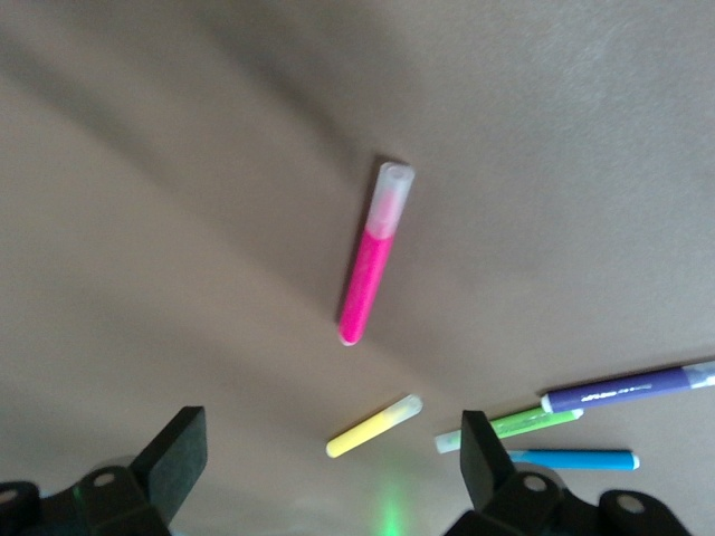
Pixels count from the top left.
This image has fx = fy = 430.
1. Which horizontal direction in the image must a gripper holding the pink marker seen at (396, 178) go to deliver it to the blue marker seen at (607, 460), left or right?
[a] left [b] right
[b] right
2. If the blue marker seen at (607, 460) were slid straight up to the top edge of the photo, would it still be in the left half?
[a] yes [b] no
[b] no
